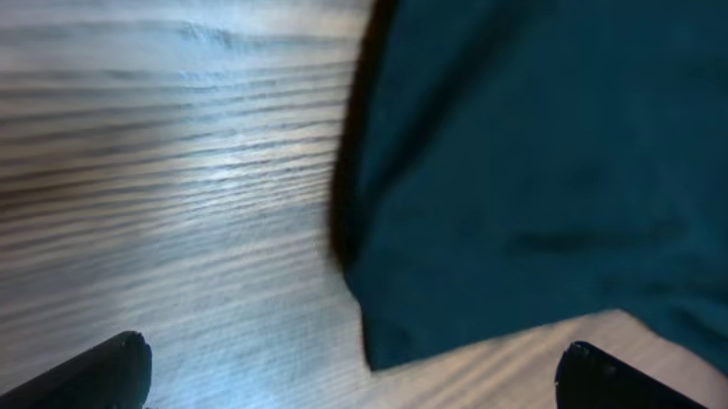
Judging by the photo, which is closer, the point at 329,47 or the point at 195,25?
the point at 195,25

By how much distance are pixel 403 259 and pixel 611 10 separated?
165 millimetres

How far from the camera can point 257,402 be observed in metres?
0.169

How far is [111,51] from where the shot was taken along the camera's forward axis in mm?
130

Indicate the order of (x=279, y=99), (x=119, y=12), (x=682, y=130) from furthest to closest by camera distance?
(x=682, y=130) → (x=279, y=99) → (x=119, y=12)

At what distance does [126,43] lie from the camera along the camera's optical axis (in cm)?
13.1

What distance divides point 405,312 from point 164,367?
9.7cm

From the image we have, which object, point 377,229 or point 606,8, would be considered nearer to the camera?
point 377,229

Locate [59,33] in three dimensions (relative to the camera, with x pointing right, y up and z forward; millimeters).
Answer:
(-87, 49, 123)

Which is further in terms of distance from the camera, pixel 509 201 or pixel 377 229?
pixel 509 201

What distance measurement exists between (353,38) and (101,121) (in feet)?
0.295

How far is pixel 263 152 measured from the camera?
156 millimetres

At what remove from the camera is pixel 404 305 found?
0.634 ft

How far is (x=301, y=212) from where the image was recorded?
0.165m

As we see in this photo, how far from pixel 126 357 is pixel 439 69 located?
0.496 ft

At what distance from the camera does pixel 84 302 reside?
0.447 ft

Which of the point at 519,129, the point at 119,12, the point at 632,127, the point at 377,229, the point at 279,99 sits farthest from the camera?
the point at 632,127

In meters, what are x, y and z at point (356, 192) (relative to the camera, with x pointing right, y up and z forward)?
(-0.003, 0.005, 0.174)

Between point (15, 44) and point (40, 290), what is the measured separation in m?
0.071

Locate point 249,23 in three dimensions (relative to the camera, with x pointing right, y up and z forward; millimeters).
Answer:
(-38, 60, 147)

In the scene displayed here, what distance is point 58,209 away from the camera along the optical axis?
13.0 cm

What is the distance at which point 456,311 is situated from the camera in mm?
207

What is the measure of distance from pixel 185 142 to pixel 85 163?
0.029 m
